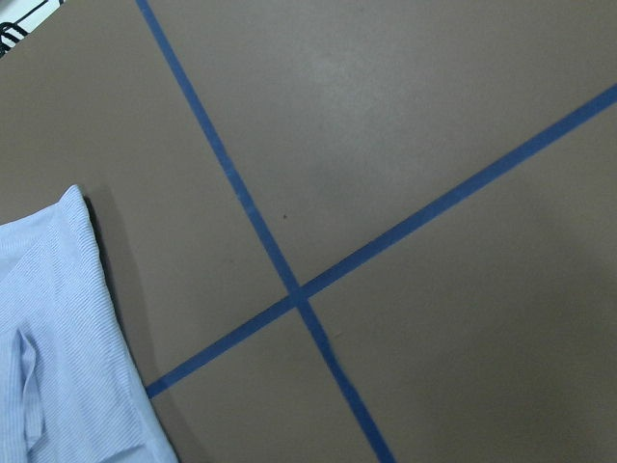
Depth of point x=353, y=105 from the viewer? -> Around 13.1 in
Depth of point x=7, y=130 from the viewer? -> Around 17.9 in
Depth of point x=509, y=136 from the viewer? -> Around 11.5 in
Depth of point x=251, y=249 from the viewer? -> Around 13.3 in
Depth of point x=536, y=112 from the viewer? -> Around 11.4 in
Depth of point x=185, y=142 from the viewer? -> Around 14.8 in
